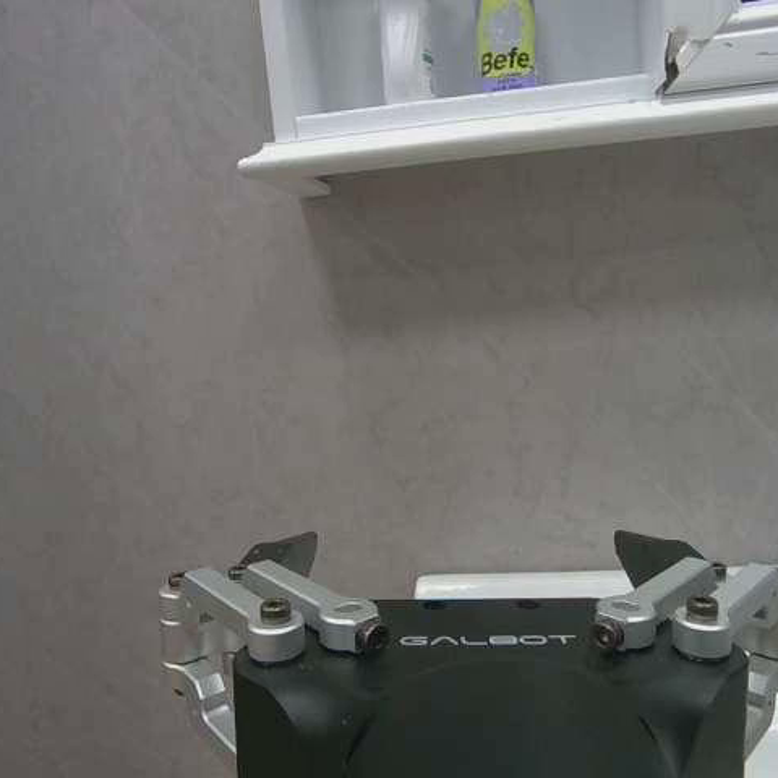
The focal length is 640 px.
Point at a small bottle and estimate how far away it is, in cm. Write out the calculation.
Position in the image: (516, 25)
Edges: (479, 46), (535, 44)
Apparent size = √((535 − 479)² + (46 − 44)²) = 56 px
Real size ≈ 4.2 cm
Distance from the camera = focal length × real size / apparent size = 640 × 4.2 / 56 = 48.0 cm
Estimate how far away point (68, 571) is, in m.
0.676
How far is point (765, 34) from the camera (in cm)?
40.0
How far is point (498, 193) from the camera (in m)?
0.549
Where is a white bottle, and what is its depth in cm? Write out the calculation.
Position in the image: (407, 60)
Edges: (381, 52), (430, 49)
Apparent size = √((430 − 381)² + (52 − 49)²) = 49 px
Real size ≈ 3.6 cm
Distance from the camera = focal length × real size / apparent size = 640 × 3.6 / 49 = 47.0 cm
